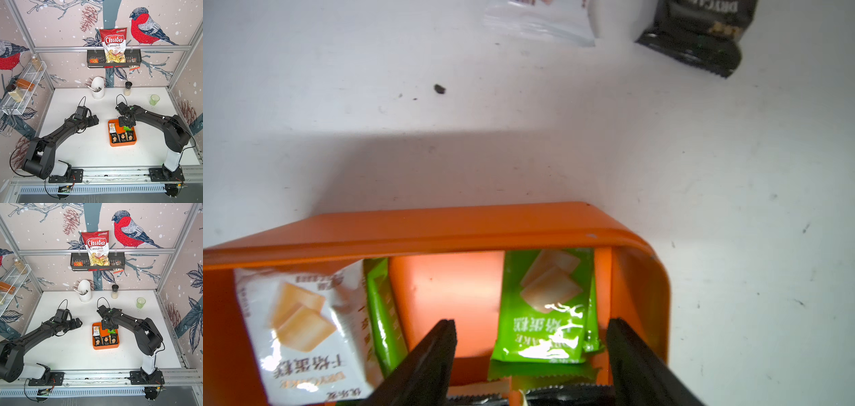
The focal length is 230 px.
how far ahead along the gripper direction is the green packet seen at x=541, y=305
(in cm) 2.0 cm
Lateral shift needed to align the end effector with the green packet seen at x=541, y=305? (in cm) right: 0.6 cm
